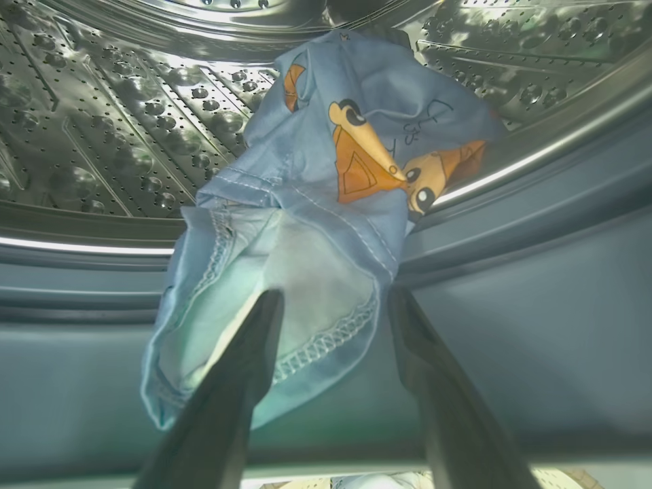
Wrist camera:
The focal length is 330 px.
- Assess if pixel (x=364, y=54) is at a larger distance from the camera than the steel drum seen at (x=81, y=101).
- No
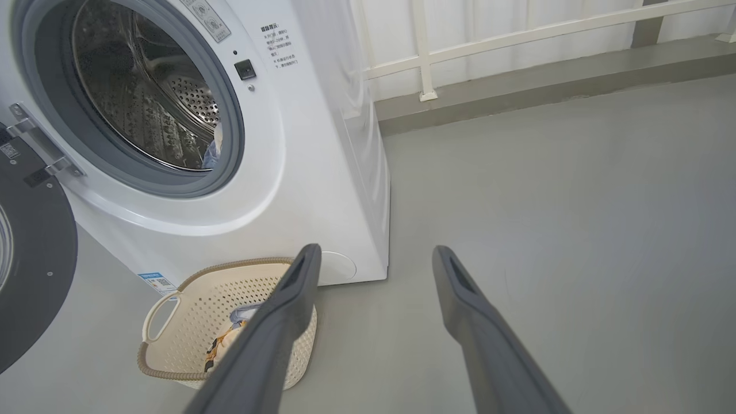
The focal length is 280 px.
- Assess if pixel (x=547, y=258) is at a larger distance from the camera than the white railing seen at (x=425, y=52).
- No
